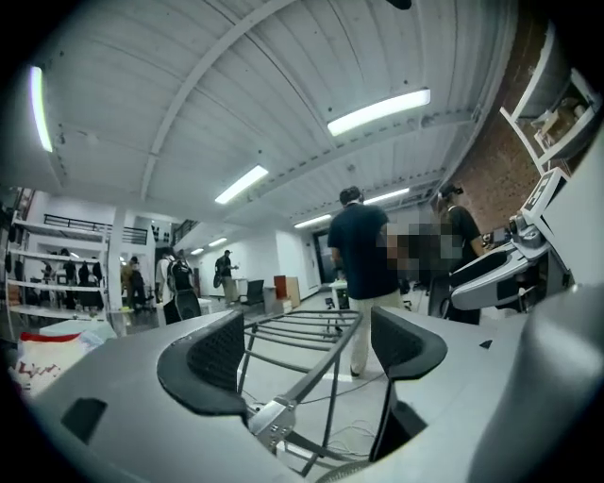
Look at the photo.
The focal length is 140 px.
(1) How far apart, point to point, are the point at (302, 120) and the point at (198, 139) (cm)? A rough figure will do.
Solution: The distance is about 140 cm.
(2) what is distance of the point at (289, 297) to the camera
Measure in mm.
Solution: Somewhere near 3713 mm.
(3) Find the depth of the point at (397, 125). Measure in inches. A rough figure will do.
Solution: That's 63 in.
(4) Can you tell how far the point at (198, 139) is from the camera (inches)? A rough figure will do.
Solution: Looks like 55 in.
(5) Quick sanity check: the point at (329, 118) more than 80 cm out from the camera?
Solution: yes
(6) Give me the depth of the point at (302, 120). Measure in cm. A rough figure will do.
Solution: The point at (302, 120) sits about 152 cm away.
